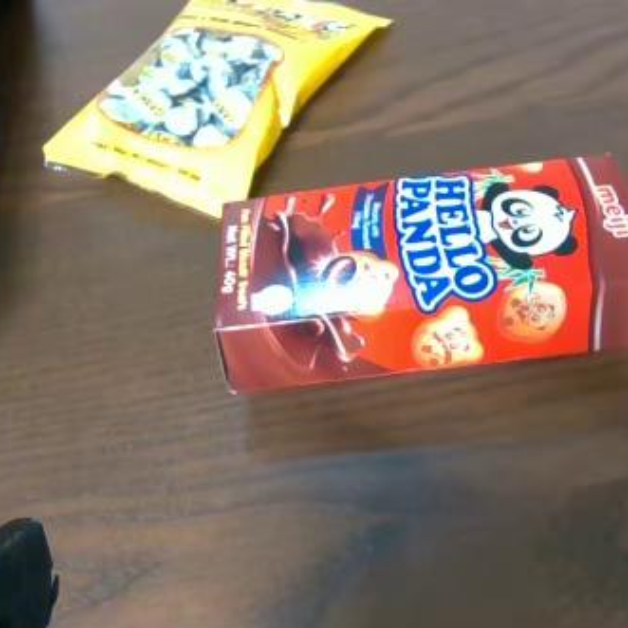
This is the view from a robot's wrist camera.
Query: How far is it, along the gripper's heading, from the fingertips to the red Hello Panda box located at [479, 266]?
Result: 112 mm
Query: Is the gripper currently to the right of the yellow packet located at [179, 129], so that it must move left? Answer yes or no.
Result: yes
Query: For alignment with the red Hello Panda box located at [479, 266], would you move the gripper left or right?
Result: right
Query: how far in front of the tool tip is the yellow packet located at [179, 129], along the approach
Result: 221 mm
